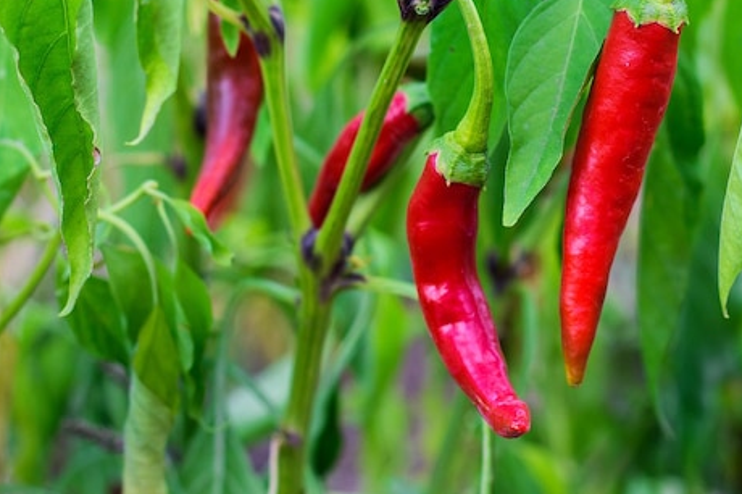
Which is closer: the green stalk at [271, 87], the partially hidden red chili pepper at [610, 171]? partially hidden red chili pepper
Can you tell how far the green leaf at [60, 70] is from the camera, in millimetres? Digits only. 405
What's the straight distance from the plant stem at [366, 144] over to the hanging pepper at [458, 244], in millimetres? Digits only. 35
